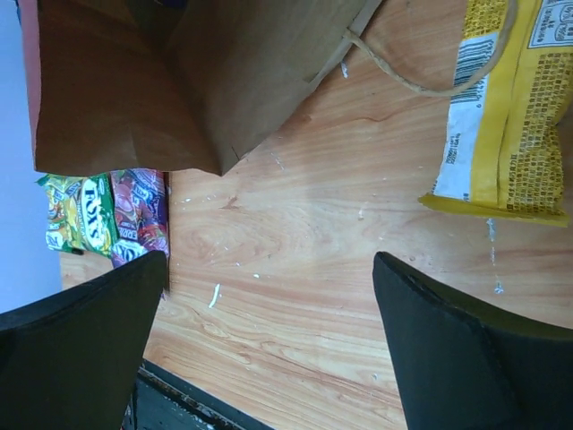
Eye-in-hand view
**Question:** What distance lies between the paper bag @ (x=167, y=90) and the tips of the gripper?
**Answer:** 24.0 centimeters

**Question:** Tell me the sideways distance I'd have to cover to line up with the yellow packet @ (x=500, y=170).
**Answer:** Right: 10.5 centimeters

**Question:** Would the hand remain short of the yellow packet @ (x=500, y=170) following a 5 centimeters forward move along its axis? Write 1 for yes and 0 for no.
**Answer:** 0

